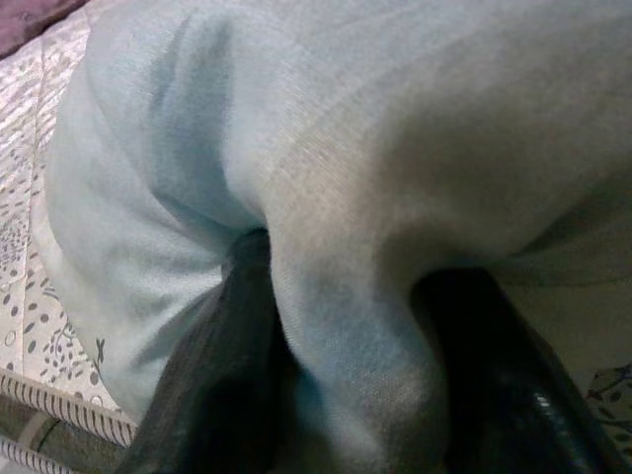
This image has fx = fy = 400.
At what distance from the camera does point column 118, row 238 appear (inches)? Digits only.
4.3
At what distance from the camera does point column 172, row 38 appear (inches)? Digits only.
2.9
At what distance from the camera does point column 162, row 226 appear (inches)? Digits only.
3.9
